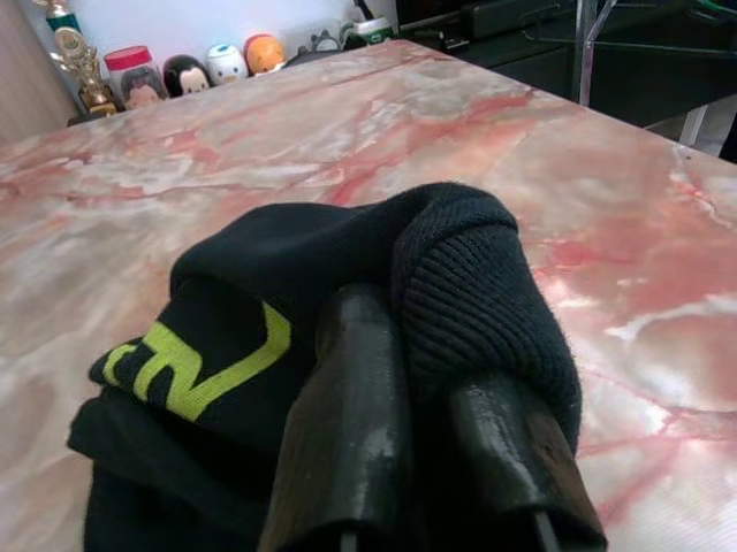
Report the depth value at the spot at (655,368). Use m. around 0.218m
Range to the spot at (202,307) in m? around 0.149m
Determine whether the spot at (137,374) or the spot at (669,270) is closer to the camera. the spot at (137,374)
in the picture how much farther away the spot at (27,89) is than the spot at (653,312)
Use m. around 0.601m
Please report the distance between the lens and the spot at (628,441). Use m. around 0.193m
